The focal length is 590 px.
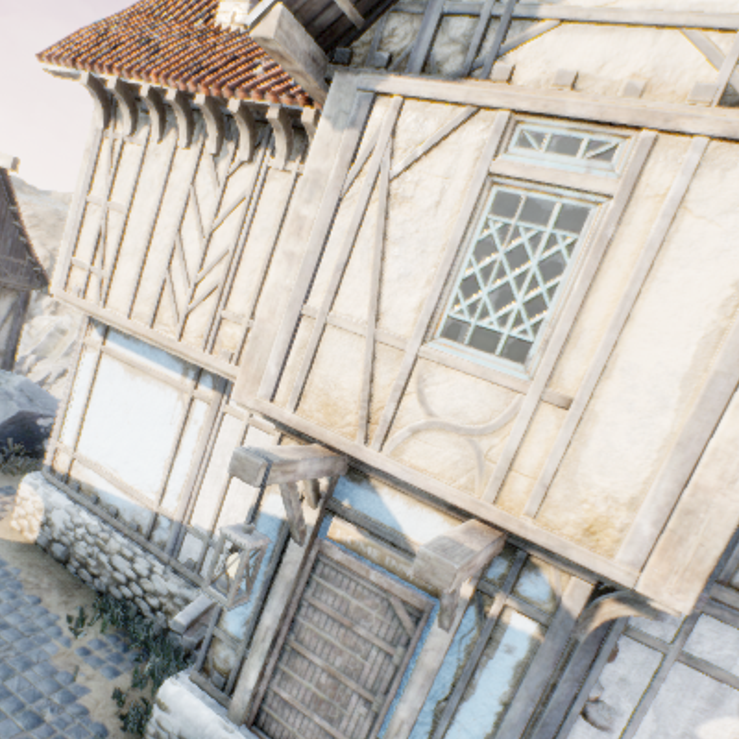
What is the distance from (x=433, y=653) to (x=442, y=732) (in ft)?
2.29

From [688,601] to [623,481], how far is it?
0.86 meters

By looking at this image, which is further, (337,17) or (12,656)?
(12,656)

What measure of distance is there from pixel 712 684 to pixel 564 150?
14.3 feet

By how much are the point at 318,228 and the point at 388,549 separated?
2.86 m

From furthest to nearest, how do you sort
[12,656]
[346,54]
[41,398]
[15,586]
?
1. [41,398]
2. [15,586]
3. [12,656]
4. [346,54]

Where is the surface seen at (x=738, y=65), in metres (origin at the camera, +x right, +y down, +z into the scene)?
(2.35, -1.92, 4.51)

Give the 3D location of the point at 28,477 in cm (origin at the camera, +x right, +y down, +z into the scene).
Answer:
(-571, 181, 907)

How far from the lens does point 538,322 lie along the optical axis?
4.60 meters

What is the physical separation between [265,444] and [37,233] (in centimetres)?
5965

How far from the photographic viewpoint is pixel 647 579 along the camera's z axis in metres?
4.13

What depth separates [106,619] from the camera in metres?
7.33

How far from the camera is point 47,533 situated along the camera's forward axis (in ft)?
28.7

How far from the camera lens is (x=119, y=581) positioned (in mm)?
8039

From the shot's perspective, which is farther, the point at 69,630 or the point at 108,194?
the point at 108,194

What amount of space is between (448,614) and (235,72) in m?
6.18

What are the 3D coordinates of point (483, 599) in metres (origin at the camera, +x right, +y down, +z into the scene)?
(0.89, 1.87, 4.71)

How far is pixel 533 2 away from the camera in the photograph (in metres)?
5.09

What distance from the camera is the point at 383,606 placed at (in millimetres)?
4971

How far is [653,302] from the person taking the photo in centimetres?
433

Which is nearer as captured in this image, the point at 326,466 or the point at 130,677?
the point at 326,466

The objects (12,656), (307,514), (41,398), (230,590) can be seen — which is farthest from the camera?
(41,398)

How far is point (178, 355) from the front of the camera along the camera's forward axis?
7519 millimetres
